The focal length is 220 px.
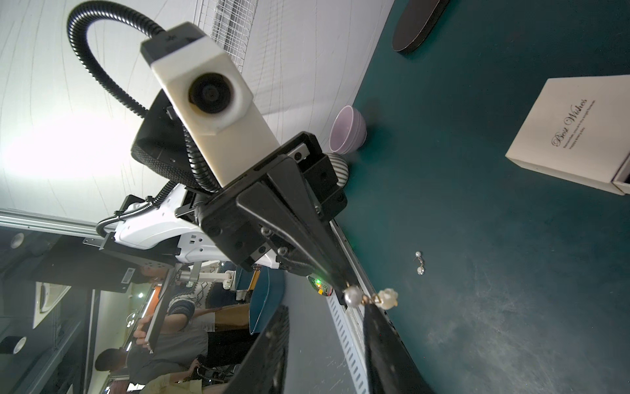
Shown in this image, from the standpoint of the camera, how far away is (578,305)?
0.618 ft

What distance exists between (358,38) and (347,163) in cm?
31.5

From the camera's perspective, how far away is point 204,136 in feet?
0.400

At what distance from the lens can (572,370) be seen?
18.3 cm

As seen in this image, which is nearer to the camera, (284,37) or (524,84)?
(524,84)

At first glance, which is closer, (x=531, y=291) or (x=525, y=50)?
(x=531, y=291)

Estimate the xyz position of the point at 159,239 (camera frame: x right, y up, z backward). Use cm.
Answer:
(-26.0, -7.0, -36.1)

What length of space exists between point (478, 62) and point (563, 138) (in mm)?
187

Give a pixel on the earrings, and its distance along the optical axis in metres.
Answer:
[353,296], 0.096 metres

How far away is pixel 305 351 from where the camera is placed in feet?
1.788

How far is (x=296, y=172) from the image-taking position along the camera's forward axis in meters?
0.131

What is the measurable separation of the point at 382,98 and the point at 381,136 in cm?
9.9

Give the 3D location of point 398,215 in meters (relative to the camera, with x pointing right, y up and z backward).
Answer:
(0.143, -0.036, -0.389)

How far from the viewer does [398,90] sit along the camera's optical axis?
0.482 meters

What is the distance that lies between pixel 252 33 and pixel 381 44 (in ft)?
1.117

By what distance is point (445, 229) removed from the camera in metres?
0.309

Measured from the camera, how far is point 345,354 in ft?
1.369

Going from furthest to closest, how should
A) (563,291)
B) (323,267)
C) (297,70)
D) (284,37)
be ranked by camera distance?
(297,70) → (284,37) → (563,291) → (323,267)
